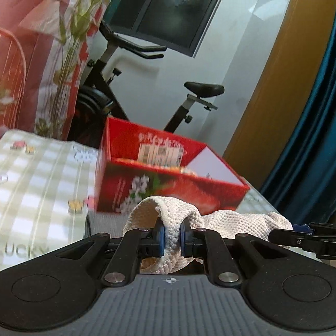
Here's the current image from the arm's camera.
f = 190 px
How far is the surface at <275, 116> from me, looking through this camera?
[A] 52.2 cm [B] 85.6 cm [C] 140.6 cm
B

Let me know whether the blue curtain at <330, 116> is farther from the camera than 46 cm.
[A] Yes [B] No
A

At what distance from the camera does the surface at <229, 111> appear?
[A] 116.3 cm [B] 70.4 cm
A

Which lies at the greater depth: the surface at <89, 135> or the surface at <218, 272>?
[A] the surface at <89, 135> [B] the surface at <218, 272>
A

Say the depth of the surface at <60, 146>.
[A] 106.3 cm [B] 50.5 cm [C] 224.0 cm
B

